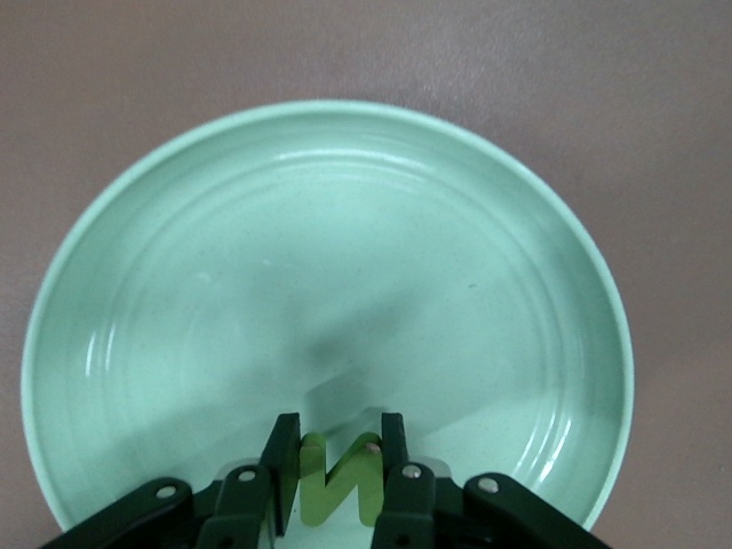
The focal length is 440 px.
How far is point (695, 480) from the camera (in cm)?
18.2
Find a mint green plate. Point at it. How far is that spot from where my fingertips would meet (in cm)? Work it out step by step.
Where the fingertips would meet: pixel (339, 437), depth ≈ 16.4 cm
Mint green plate: pixel (334, 262), depth ≈ 15.7 cm
Forward = object depth - fingertip depth = 15.7 - 16.4 = -0.7 cm
Right of the fingertips ≈ -0.1 cm
Down from the fingertips ≈ -6.5 cm
Total distance = sqrt(forward^2 + right^2 + down^2) = sqrt((-0.7)^2 + (-0.1)^2 + (-6.5)^2) = 6.5 cm
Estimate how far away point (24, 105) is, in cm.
14.7
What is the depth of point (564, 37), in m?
0.148
